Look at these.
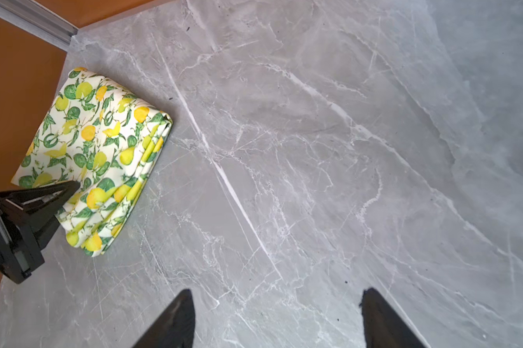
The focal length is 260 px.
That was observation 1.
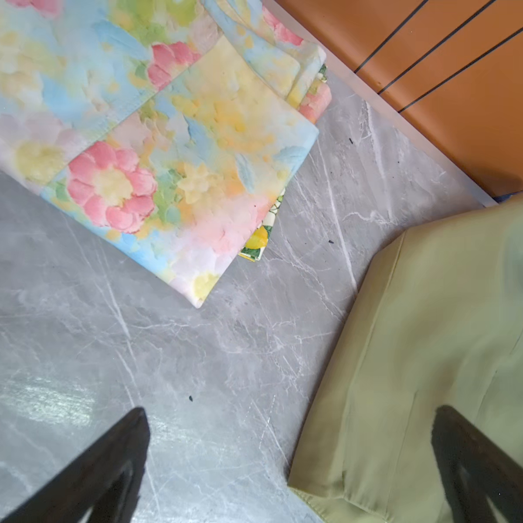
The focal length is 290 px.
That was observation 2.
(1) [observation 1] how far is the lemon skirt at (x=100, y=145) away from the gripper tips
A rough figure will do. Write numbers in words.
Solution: fourteen inches
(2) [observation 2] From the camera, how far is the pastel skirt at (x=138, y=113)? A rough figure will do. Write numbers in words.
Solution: seven inches
